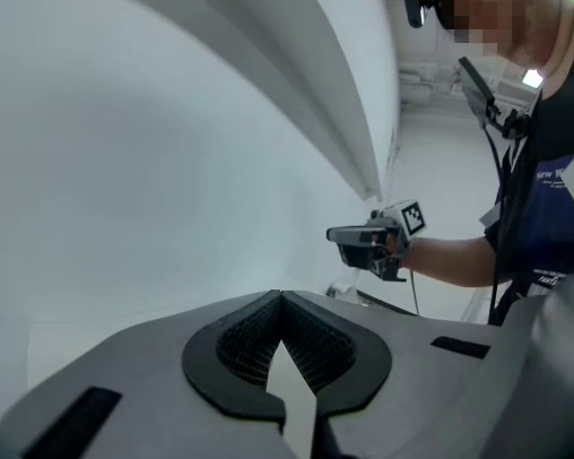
Question: Give an estimate of the distance between pixel (171,136) and pixel (401,188). Give it in cm.
Answer: ~282.6 centimetres

Question: Give an estimate of the distance between pixel (227,183) and pixel (280,103). Give it in cm.
Answer: ~29.6 centimetres

Question: Give an estimate of the distance between pixel (383,76) and pixel (339,185). Give it in cm.
Answer: ~76.9 centimetres

Question: Compare the depth of pixel (383,76) and pixel (401,188); which is closer to the camera?
Answer: pixel (383,76)

Question: Let me know whether pixel (227,183) is farther from the camera than 20 centimetres.
Answer: yes

Question: Checking: how far is pixel (280,103) from my camera right now? Give it in cm.
Answer: ~42.7 centimetres

